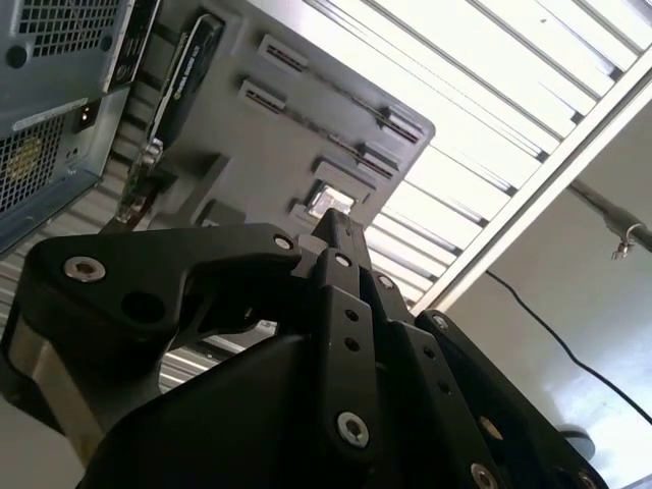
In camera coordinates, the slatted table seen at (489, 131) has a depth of 13.6 in.
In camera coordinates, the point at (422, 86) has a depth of 12.9 in.
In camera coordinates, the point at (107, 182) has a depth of 14.8 in.
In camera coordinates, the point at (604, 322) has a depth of 41.3 in.
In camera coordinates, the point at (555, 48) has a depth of 12.3 in.
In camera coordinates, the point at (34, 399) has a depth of 2.9 in.
